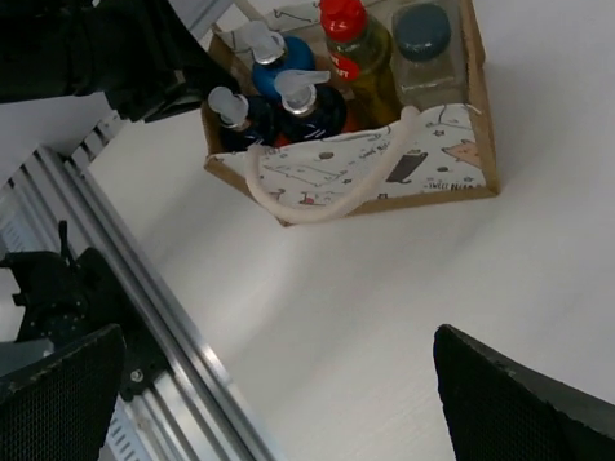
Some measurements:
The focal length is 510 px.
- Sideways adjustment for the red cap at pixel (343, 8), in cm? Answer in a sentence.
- Lining my fingers up with the red cap at pixel (343, 8) takes a sideways move of 4 cm right.
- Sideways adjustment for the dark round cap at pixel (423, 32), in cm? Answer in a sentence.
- Lining my fingers up with the dark round cap at pixel (423, 32) takes a sideways move of 9 cm right.
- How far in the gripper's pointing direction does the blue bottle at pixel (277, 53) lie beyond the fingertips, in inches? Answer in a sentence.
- The fingertips would come level with the blue bottle at pixel (277, 53) after a forward move of 12 in.
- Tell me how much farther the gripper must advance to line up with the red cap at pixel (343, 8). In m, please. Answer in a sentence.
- Depth-wise, along the approach, the red cap at pixel (343, 8) lies in front of the fingers by 0.26 m.
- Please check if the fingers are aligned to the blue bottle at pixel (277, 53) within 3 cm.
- no
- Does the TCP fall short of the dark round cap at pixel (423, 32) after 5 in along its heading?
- yes
